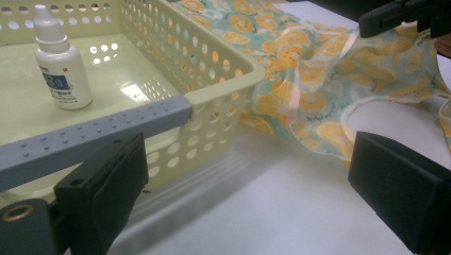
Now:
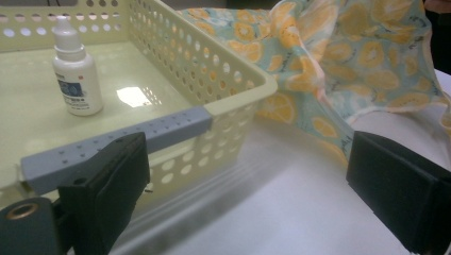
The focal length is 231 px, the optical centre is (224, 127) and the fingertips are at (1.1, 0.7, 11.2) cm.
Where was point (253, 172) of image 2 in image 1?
[245, 165]
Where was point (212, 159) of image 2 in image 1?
[201, 152]
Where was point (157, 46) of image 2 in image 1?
[148, 37]
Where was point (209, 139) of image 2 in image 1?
[195, 131]
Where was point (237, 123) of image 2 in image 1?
[225, 114]
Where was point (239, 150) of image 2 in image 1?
[231, 142]
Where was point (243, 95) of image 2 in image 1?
[228, 82]
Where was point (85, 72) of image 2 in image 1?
[69, 64]
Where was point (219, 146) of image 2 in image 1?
[207, 137]
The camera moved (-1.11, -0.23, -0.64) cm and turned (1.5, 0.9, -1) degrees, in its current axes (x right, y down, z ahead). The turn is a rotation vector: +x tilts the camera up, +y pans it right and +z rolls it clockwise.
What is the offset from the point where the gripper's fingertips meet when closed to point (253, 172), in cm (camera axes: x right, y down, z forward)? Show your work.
Same point in image 1: (245, 165)
Lens distortion: small
Corrected for the turn = (245, 165) rotated by (-1.5, -0.9, 1) degrees = (241, 172)
Disparity in x = 241 - 253 = -12 px
Pixels from centre = 241 - 224 = 17 px
Depth = (focal length * move right - pixels from centre * move ahead) / disparity = (231 * (-1.11) - 17 * (-0.64)) / (-12) = (-256.41 - (-10.88)) / (-12) = -245.53 / (-12) = 20.5 cm
Right of the camera = (x - centre x) * depth / focal length = (253 - 224) * 20.5 / 231 = 2.6 cm
Down from the camera = (y - centre y) * depth / focal length = (172 - 127) * 20.5 / 231 = 4.0 cm
From the fingertips = (right, down, depth) - fingertips = (2.6, 4.0, 20.5) - (1.1, 0.7, 11.2) = (1.5, 3.3, 9.3) cm
If I closed now, would that point be between the fingertips? no
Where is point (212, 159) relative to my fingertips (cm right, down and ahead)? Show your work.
Same point in image 1: (201, 152)
Lens distortion: small
Corrected for the turn = (201, 152) rotated by (-1.5, -0.9, 1) degrees = (197, 158)
Disparity in x = 197 - 212 = -15 px
Pixels from centre = 197 - 224 = -27 px
Depth = (focal length * move right - pixels from centre * move ahead) / disparity = (231 * (-1.11) - (-27) * (-0.64)) / (-15) = (-256.41 - 17.28) / (-15) = -273.69 / (-15) = 18.2 cm
Right of the camera = (x - centre x) * depth / focal length = (212 - 224) * 18.2 / 231 = -0.9 cm
Down from the camera = (y - centre y) * depth / focal length = (159 - 127) * 18.2 / 231 = 2.5 cm
From the fingertips = (right, down, depth) - fingertips = (-0.9, 2.5, 18.2) - (1.1, 0.7, 11.2) = (-2.0, 1.8, 7.0) cm
If I closed now, would that point be between the fingertips? no
